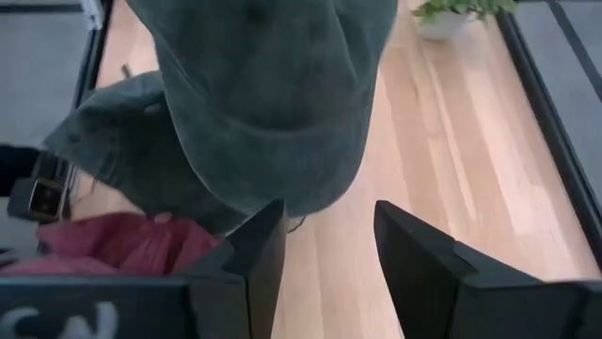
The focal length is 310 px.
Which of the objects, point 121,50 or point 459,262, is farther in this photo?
point 121,50

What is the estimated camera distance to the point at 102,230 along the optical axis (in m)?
0.269

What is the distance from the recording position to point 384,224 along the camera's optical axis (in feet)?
0.308

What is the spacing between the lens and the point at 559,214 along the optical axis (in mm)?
436

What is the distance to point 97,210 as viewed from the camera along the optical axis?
0.410m

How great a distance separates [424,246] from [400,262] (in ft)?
0.047

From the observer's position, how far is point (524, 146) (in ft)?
1.562

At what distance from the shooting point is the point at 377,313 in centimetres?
37.8

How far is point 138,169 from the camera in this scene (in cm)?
26.9

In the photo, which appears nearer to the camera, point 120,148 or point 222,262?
point 222,262

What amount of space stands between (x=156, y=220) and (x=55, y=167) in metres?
0.235

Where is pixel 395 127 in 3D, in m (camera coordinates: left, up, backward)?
(-0.151, 0.064, -0.479)

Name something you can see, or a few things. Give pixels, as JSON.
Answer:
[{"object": "grey-green hat", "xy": [263, 94]}]

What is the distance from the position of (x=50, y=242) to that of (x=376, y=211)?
285 millimetres

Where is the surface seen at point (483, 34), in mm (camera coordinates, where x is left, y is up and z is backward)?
(-340, 248, -560)

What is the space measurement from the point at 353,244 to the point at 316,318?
0.104m

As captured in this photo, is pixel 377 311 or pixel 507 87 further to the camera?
pixel 507 87

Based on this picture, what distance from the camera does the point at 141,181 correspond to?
27.2 cm
